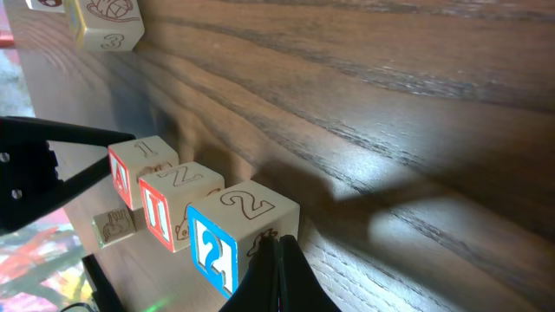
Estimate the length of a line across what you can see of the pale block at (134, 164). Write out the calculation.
Real span ≈ 4.0 cm
Edges: (115, 187), (159, 137)
Span in pixels = √((159 - 115)² + (187 - 137)²) = 67 px
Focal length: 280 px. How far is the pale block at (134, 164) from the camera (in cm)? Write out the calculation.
Depth = focal length · real span / span in pixels = 280 · 4.0 / 67 = 16.7 cm
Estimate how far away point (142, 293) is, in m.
0.34
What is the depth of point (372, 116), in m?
0.08
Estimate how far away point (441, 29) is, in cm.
6.0
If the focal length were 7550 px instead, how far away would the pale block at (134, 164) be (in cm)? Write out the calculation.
Depth = focal length · real span / span in pixels = 7550 · 4.0 / 67 = 450.7 cm
